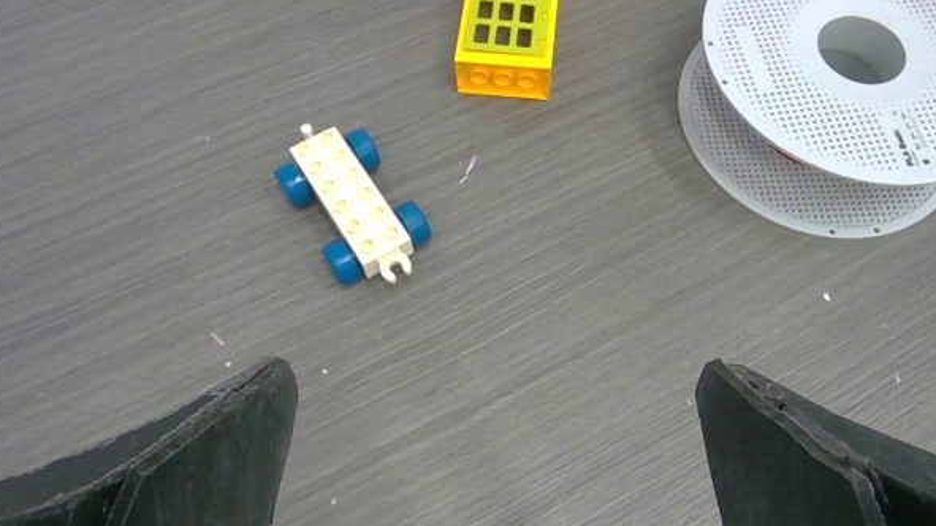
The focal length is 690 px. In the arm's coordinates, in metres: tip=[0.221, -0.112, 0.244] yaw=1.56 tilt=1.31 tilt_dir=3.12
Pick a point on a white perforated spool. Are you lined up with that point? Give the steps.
White perforated spool: at (768, 51)
Spot straight below the gripper: (503, 512)
Offset right in the picture ≈ 0.159 m
Offset up in the picture ≈ 0.260 m
Picture right, in the arm's axes = (cos(yaw), sin(yaw)) = (cos(1.56), sin(1.56)) = (0.011, 1.000)
Picture up, in the arm's axes = (-sin(yaw), cos(yaw)) = (-1.000, 0.011)
Move = offset right × picture right + offset up × picture up = 0.159 × (0.011, 1.000) + 0.260 × (-1.000, 0.011) = (-0.258, 0.162) m
Target = tip + move = (0.221, -0.112) + (-0.258, 0.162) = (-0.037, 0.050) m
Length of the move = √((-0.258)² + 0.162²) = 0.305 m
Lined up (within 0.02 m)? 0.305 ≥ 0.02, so no
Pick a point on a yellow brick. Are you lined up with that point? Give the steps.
Yellow brick: at (507, 27)
Spot straight below the gripper: (503, 512)
Offset right in the picture ≈ 0.000 m
Offset up in the picture ≈ 0.307 m
Picture right, in the arm's axes = (cos(yaw), sin(yaw)) = (cos(1.56), sin(1.56)) = (0.011, 1.000)
Picture up, in the arm's axes = (-sin(yaw), cos(yaw)) = (-1.000, 0.011)
Move = offset right × picture right + offset up × picture up = 0.000 × (0.011, 1.000) + 0.307 × (-1.000, 0.011) = (-0.307, 0.003) m
Target = tip + move = (0.221, -0.112) + (-0.307, 0.003) = (-0.086, -0.109) m
Length of the move = √((-0.307)² + 0.003²) = 0.307 m
Lined up (within 0.02 m)? 0.307 ≥ 0.02, so no
